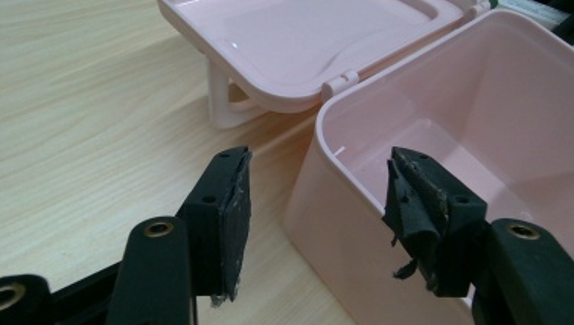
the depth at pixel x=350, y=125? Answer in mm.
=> 217
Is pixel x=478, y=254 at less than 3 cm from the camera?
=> nope
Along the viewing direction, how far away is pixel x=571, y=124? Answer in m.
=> 0.248
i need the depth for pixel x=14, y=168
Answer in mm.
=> 248
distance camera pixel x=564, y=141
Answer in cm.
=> 25.8
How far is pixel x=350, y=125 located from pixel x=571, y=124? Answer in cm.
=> 18.0
